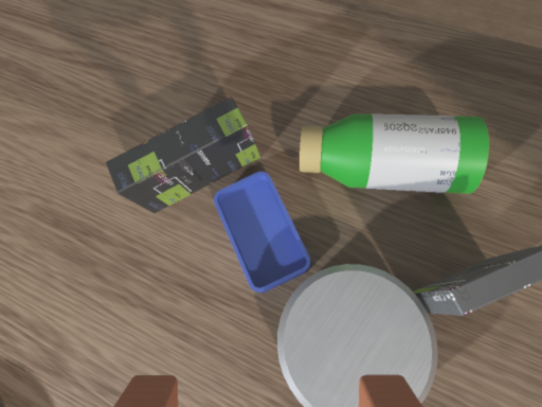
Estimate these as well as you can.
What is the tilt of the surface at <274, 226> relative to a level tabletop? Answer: Approx. 0°.
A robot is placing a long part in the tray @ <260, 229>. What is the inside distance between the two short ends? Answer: Approx. 7.0 centimeters.
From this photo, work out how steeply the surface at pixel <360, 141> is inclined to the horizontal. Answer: Approx. 10°.
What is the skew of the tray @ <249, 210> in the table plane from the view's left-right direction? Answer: Approx. 65°.
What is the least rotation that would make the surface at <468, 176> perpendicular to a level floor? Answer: Approx. 35°.
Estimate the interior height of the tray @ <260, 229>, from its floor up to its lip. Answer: Approx. 1.0 centimeters.
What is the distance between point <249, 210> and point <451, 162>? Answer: Approx. 13.0 centimeters.
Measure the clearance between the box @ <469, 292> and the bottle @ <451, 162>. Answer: Approx. 3.9 centimeters.
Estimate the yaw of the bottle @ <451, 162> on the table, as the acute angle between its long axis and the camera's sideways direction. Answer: Approx. 6°.
